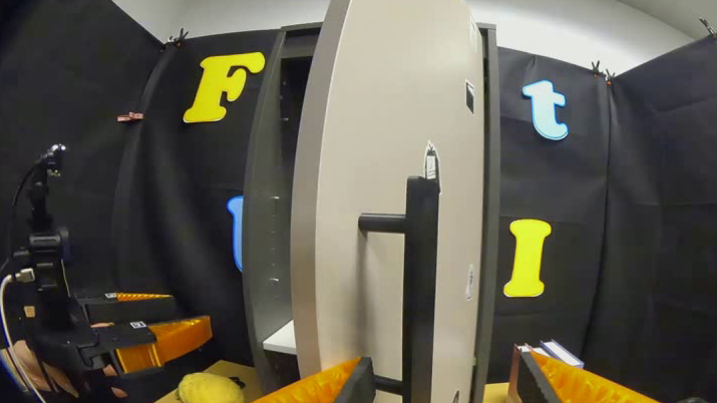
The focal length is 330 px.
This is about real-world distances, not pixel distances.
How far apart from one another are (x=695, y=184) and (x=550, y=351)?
2.300 ft

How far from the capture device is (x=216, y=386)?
56.7cm

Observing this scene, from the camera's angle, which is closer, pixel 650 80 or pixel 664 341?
pixel 664 341

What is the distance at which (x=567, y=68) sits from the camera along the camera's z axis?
0.977m

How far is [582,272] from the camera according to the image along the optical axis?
0.882 m

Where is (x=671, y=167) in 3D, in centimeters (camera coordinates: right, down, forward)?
(93.4, -13.6, 62.6)

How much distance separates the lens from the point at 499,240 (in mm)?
933

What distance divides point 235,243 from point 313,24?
0.694 m

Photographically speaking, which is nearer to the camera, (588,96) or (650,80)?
(650,80)

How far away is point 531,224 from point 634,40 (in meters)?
1.379

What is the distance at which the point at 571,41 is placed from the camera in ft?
3.409

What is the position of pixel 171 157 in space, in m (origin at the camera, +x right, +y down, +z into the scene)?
(-0.646, -0.167, 0.954)

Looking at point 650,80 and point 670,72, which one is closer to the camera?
point 670,72

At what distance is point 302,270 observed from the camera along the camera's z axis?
13.3cm

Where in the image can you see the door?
(376,194)

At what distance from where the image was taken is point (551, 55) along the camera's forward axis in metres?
1.031

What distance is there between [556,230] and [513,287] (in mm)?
264

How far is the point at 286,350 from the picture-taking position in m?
0.453

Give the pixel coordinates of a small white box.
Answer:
[551,350]
